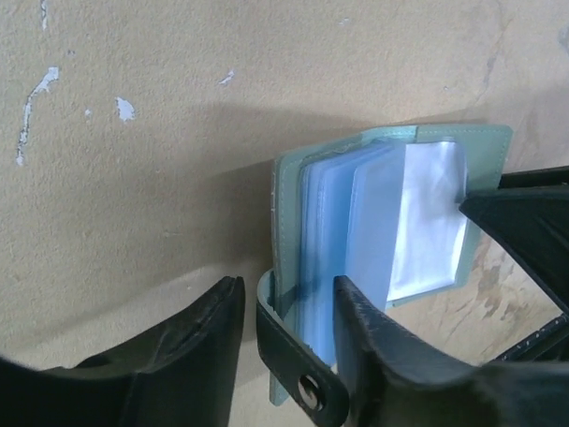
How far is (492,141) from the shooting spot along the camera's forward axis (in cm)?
21.0

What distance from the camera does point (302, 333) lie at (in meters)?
0.153

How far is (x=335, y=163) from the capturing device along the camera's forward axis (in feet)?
0.454

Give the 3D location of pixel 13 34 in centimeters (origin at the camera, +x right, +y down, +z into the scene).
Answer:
(-7.3, -4.9, 11.3)

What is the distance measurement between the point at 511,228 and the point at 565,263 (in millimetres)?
28

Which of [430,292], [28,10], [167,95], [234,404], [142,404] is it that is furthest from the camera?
[430,292]

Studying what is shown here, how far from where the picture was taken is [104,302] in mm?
148

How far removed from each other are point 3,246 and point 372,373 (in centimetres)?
11.9

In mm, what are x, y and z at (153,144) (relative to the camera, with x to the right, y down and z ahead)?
(-44, -23, 140)

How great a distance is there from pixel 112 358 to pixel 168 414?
0.016m

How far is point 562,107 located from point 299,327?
9.58 inches

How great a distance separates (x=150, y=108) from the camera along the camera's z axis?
13.6cm

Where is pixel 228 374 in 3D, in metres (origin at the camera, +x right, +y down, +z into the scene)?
(-0.016, 0.046, 0.115)

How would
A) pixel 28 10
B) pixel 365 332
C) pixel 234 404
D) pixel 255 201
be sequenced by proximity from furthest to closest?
1. pixel 234 404
2. pixel 255 201
3. pixel 28 10
4. pixel 365 332

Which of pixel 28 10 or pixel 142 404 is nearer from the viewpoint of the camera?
pixel 142 404

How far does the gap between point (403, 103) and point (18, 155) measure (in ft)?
0.510

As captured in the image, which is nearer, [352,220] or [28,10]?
[28,10]

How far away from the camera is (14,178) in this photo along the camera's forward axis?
0.124 metres

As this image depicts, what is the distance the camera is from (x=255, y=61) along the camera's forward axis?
0.148 m

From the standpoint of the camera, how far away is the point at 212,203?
15.7 centimetres

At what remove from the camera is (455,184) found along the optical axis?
0.210m

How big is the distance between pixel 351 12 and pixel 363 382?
0.144 metres

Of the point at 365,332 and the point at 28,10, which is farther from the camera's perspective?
the point at 28,10
